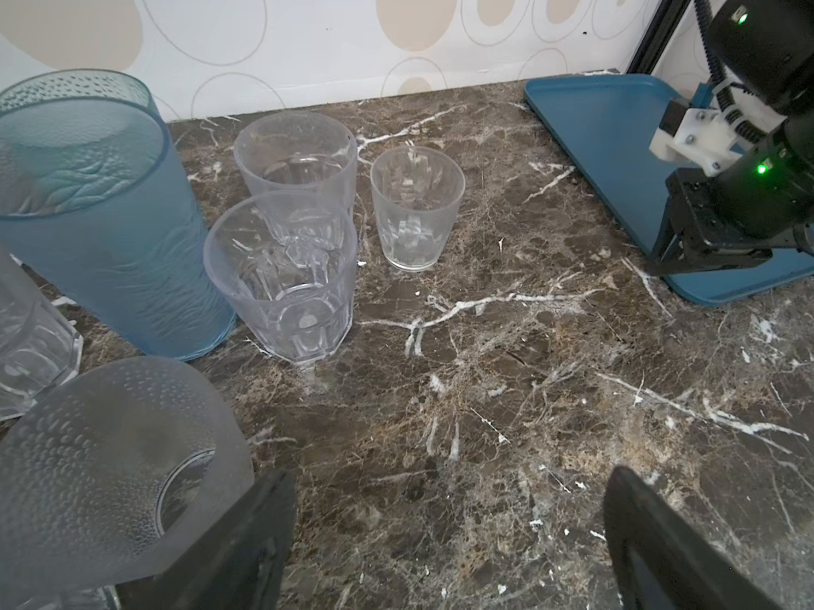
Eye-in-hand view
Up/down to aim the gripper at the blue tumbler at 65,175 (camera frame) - Up.
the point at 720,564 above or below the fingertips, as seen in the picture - Below.
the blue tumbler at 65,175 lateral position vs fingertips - 208 mm left.
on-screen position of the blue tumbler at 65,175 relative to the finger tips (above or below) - Above.
